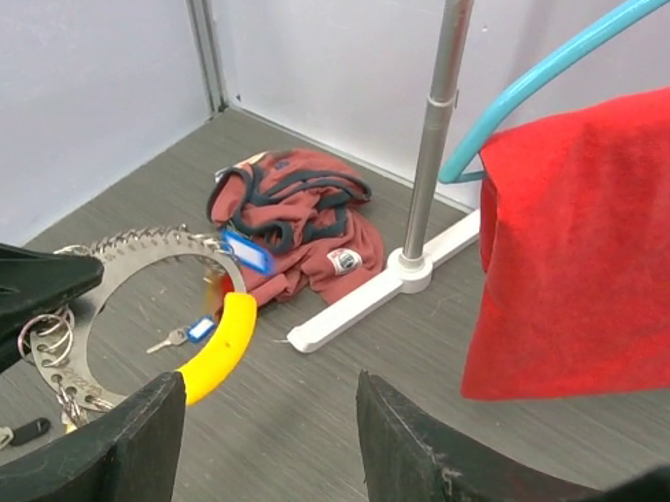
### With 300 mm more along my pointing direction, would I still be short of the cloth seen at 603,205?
No

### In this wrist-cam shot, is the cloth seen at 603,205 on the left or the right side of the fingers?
Right

